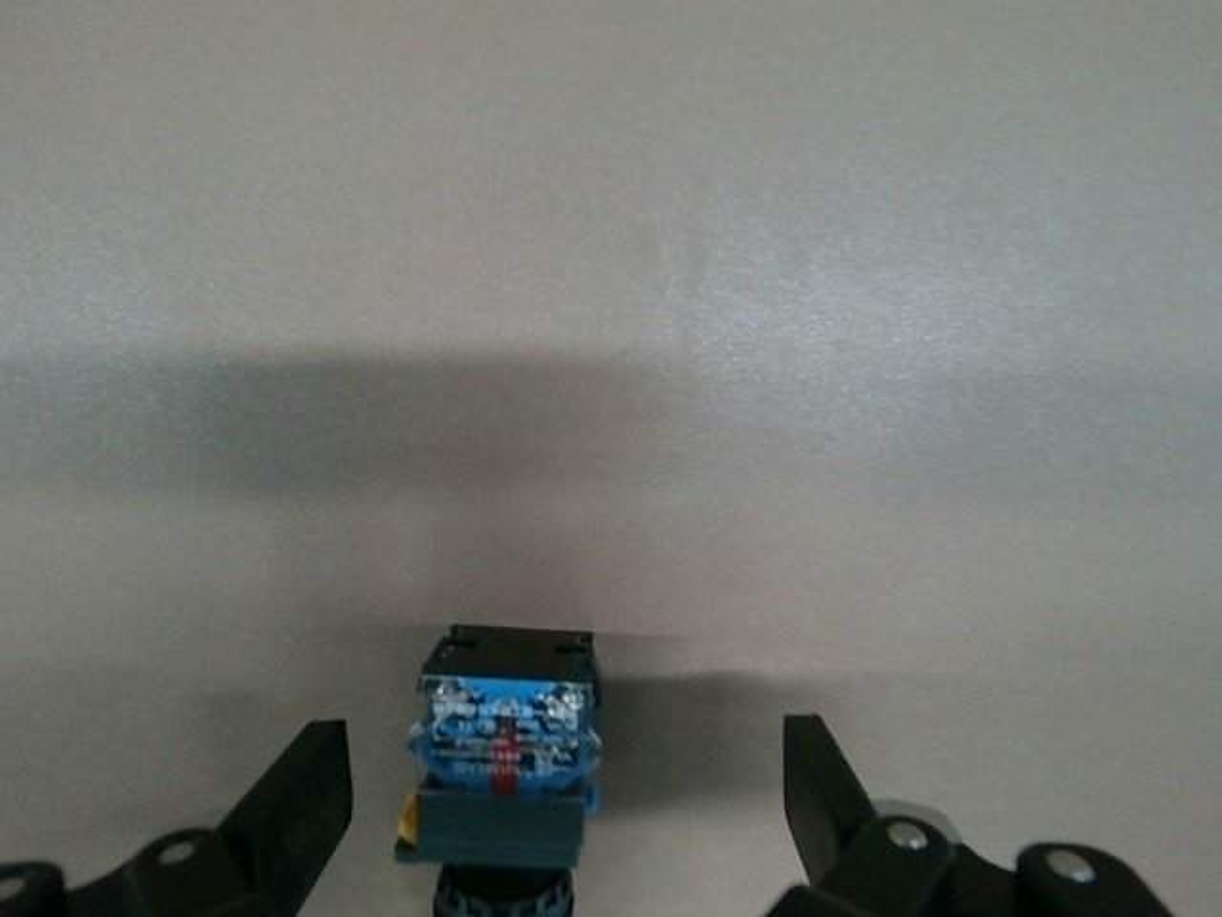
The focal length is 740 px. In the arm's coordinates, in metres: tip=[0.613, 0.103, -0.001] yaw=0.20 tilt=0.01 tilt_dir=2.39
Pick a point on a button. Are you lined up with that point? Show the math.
Button: pixel (501, 755)
Where the gripper would land: (567, 730)
Offset right in the image ≈ -0.011 m
Offset up in the image ≈ 0.006 m (as if seen from straight overhead; perspective puts the point's pixel below the landing spot)
Image right, in the arm's axes = (cos(yaw), sin(yaw)) = (cos(0.20), sin(0.20)) = (0.980, 0.199)
Image up, in the arm's axes = (-sin(yaw), cos(yaw)) = (-0.199, 0.980)
Move = offset right × image right + offset up × image up = -0.011 × (0.980, 0.199) + 0.006 × (-0.199, 0.980) = (-0.012, 0.004) m
Goal = tip + move = (0.613, 0.103) + (-0.012, 0.004) = (0.601, 0.107) m
Distance to move = √((-0.012)² + 0.004²) = 0.013 m
Lined up (within 0.02 m)? 0.013 < 0.02, so yes
